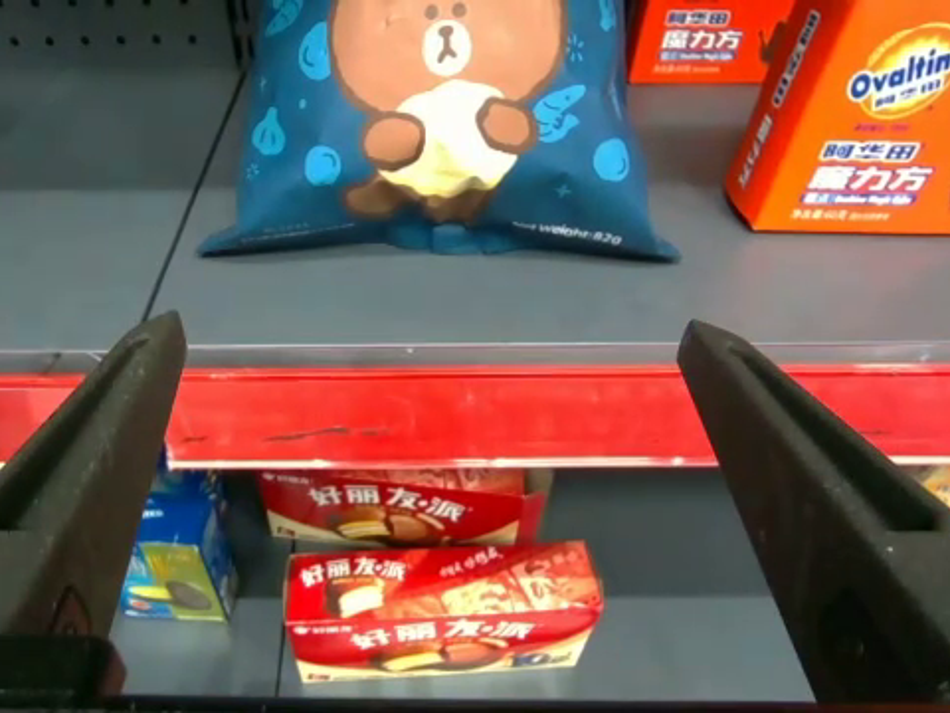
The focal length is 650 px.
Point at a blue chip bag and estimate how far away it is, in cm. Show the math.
Location: (444, 139)
Opposite edges: (247, 125), (629, 130)
Span in the image = √((629 − 247)² + (130 − 125)²) = 382 px
Actual span ≈ 15.1 cm
Depth = focal length × actual span ÷ span in the image = 650 × 15.1 ÷ 382 = 25.7 cm
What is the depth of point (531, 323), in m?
0.25
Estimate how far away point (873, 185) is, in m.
0.28
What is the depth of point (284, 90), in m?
0.25
